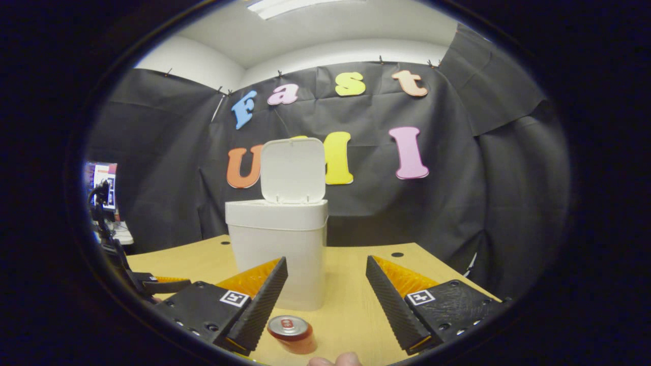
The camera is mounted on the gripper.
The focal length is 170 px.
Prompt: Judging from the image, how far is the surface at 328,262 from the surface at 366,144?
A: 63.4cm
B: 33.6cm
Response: A: 63.4cm

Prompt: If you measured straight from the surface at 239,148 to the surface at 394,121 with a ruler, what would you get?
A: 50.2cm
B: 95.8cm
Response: B: 95.8cm

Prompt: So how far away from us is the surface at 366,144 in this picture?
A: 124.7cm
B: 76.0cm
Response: B: 76.0cm

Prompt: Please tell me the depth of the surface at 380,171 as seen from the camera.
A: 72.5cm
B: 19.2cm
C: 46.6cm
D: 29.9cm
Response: A: 72.5cm

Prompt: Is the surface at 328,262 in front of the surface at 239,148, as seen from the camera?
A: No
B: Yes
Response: B: Yes

